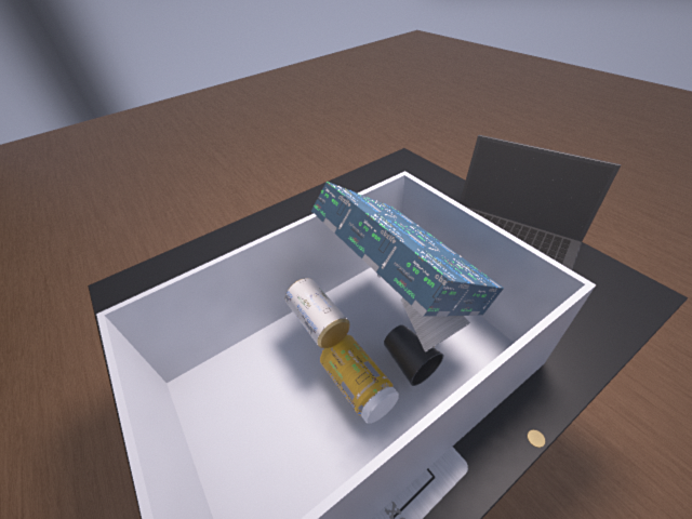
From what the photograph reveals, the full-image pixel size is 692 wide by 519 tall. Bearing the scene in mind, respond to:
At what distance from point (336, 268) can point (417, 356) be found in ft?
0.89

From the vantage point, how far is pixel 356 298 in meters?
0.79

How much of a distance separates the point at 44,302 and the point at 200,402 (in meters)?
1.91

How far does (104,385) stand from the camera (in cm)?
156.4

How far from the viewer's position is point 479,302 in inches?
20.86

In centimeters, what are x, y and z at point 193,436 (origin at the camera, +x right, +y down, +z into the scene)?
(-25.9, 29.9, 59.9)

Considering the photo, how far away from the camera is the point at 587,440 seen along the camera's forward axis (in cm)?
128.4

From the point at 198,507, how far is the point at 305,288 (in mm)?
346

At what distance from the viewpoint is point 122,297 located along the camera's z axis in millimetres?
839

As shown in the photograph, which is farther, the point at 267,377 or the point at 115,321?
the point at 267,377

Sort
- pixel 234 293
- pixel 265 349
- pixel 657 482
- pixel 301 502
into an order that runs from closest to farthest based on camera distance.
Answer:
pixel 301 502
pixel 234 293
pixel 265 349
pixel 657 482

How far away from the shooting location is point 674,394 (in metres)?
1.38

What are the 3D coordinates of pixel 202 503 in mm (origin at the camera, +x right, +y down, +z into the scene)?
(-204, 348, 505)

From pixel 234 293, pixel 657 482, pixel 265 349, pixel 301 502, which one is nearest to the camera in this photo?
pixel 301 502

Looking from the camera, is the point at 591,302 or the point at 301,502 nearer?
the point at 301,502

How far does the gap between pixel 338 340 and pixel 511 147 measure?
0.63 m

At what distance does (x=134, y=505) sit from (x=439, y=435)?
1.32m

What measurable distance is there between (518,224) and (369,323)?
1.606ft

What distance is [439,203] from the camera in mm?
683

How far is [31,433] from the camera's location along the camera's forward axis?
1435 mm

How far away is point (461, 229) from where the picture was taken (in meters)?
0.67

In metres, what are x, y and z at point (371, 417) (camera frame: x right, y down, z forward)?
(0.041, 0.253, 0.565)
